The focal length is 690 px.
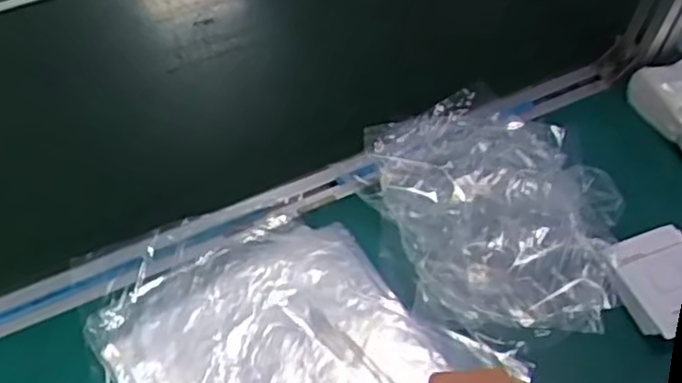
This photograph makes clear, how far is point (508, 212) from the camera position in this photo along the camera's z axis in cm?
66.9

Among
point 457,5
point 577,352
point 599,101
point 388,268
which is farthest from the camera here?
point 457,5

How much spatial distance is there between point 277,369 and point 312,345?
0.119 ft

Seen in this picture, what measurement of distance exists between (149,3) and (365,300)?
0.58 meters

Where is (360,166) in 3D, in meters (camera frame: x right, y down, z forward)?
(0.021, -0.027, 0.729)

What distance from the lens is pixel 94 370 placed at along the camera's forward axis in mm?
595

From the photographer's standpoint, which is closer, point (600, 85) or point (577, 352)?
point (577, 352)

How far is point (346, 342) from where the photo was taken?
0.61 m

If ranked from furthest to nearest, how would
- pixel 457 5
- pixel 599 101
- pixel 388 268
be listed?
pixel 457 5, pixel 599 101, pixel 388 268

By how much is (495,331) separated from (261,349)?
20.9 centimetres

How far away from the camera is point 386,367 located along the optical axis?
606 mm

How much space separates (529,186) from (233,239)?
0.957 ft

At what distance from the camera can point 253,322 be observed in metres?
0.62

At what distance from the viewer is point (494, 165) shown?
2.396ft

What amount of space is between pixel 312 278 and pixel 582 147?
308 mm

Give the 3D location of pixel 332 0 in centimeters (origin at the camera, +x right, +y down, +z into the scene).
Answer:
(-1.6, -34.4, 124.5)

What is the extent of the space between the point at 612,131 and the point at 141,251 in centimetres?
51.0

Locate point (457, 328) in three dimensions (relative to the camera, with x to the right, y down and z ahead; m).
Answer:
(0.106, 0.124, 0.626)

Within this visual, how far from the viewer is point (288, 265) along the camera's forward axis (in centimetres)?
66.2

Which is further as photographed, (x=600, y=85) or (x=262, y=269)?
(x=600, y=85)

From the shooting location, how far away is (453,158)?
2.349 feet

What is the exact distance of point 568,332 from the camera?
624 millimetres
